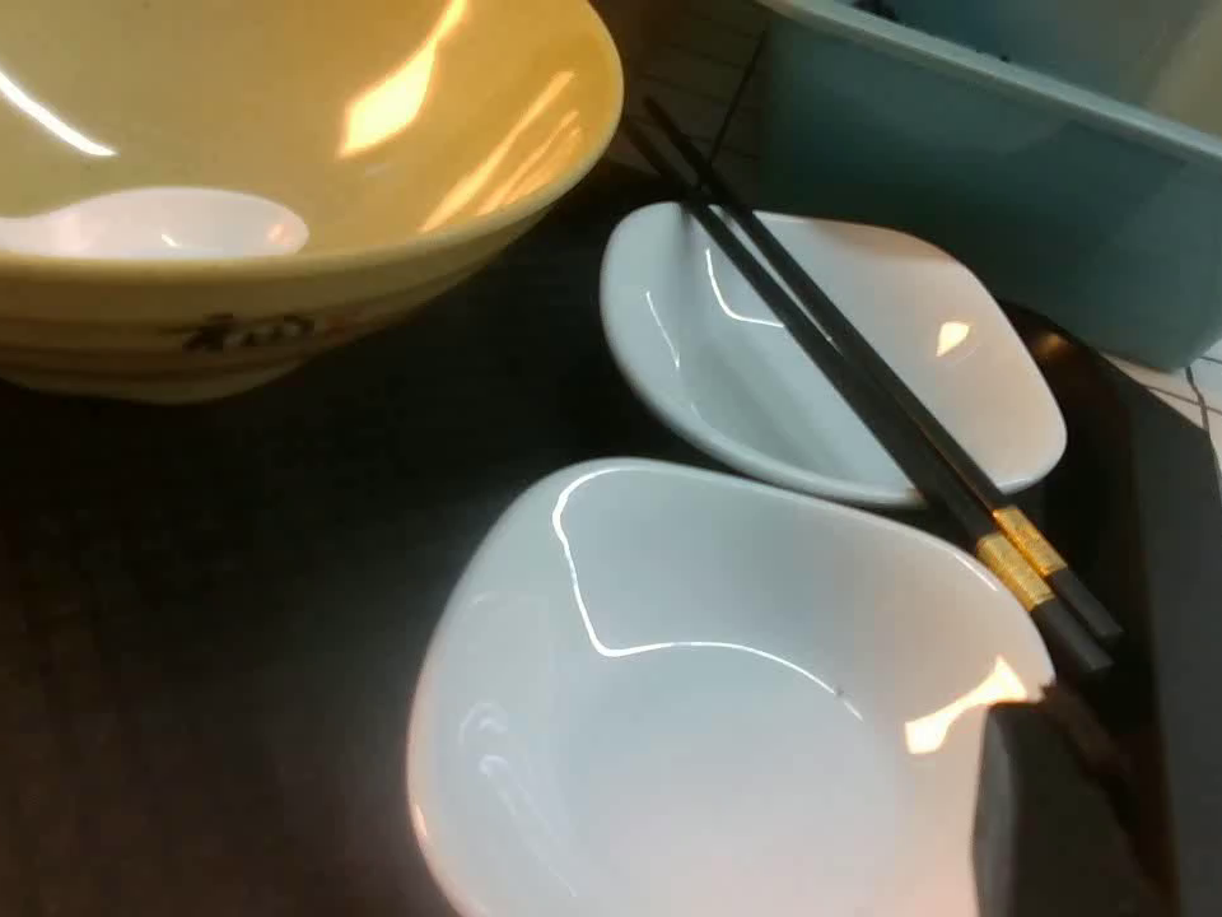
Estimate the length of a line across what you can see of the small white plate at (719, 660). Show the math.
True size ≈ 13.1 cm
Edges: (418, 688), (1039, 688)
Size in the image = 1039 - 418 = 621 px
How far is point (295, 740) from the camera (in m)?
0.233
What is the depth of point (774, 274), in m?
0.345
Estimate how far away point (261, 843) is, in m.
0.217
